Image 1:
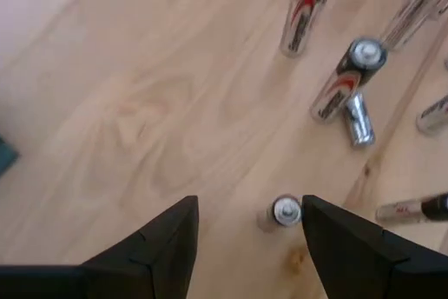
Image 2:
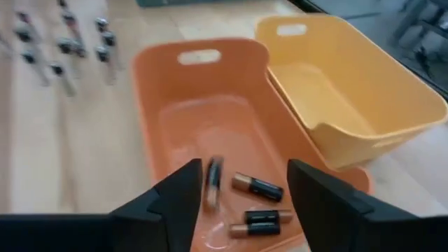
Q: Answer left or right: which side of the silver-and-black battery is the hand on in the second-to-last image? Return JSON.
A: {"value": "left"}
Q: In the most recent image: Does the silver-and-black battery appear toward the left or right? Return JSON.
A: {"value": "left"}
